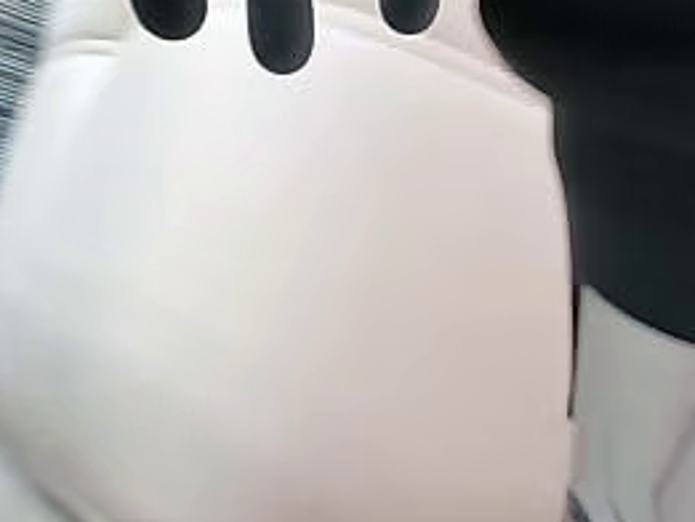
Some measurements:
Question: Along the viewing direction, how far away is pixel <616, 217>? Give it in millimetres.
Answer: 68 mm

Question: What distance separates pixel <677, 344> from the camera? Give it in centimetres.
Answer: 7.2 cm

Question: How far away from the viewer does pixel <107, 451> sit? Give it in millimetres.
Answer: 288 mm

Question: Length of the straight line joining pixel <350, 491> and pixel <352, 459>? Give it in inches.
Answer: 0.4 in

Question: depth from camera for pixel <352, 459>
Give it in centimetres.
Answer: 27.4 cm

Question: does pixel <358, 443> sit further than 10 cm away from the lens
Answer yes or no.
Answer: yes

